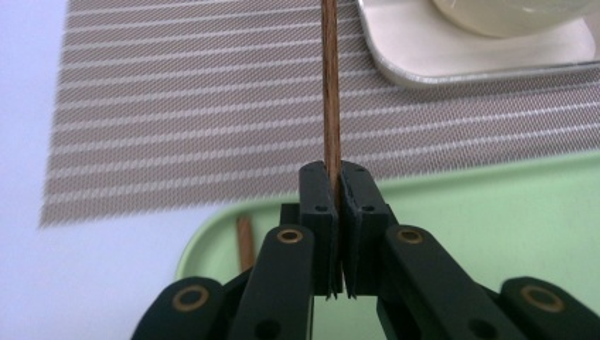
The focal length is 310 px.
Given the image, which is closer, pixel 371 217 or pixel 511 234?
pixel 371 217

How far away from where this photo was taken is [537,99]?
170mm

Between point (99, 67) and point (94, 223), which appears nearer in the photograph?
point (94, 223)

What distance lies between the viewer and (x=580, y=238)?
143 millimetres

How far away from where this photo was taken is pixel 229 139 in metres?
0.159

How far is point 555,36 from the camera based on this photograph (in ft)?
0.601

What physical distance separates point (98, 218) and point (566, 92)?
10.11 inches

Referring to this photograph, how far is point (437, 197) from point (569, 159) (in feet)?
0.219

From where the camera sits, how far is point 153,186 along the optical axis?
0.150m

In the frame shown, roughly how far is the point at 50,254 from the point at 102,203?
0.030m

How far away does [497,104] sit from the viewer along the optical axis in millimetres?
169

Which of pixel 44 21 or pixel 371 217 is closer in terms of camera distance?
pixel 371 217

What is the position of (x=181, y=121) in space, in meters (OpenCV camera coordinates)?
(-0.063, -0.026, 0.162)

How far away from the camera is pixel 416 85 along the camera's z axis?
165mm

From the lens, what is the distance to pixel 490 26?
0.159 meters

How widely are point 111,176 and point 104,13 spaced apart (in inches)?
4.19

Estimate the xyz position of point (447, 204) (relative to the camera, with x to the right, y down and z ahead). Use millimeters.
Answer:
(71, 17, 147)

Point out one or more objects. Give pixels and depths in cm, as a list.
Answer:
- thin brown chopstick [330, 85]: 10.6 cm
